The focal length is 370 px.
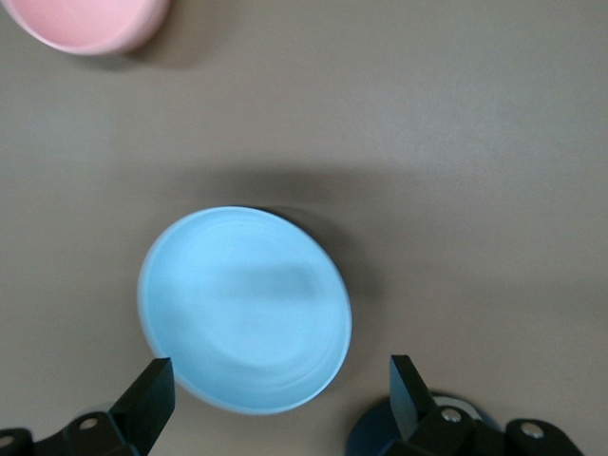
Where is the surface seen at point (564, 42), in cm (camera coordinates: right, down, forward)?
(19.1, -13.8, 26.9)

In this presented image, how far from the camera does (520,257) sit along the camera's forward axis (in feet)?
0.995

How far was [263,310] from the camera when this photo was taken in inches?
13.74

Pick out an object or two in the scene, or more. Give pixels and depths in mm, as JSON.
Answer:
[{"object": "light blue plate", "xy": [245, 309], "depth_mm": 352}]

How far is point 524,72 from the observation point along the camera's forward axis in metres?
0.277

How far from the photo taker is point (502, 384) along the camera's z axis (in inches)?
12.83

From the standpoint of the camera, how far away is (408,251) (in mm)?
319

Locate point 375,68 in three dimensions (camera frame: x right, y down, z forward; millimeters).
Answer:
(56, -129, 294)

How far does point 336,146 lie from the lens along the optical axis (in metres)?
0.313

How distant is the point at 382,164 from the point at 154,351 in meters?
0.279

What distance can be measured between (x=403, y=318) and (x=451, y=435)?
242 mm

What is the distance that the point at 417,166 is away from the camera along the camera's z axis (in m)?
0.304

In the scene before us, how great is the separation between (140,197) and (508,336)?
36.0cm

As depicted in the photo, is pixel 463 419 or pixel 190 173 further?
pixel 190 173

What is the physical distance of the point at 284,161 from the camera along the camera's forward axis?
32.3 cm

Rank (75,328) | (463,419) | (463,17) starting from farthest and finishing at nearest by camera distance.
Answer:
(75,328) → (463,17) → (463,419)

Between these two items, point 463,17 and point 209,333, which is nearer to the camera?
point 463,17

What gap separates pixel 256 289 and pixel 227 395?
0.110 metres
